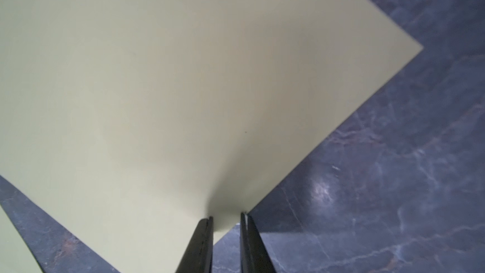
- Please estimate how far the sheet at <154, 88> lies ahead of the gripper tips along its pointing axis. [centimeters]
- 2.2 centimeters.
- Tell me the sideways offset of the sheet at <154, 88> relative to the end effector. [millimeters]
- Left: 33 millimeters.
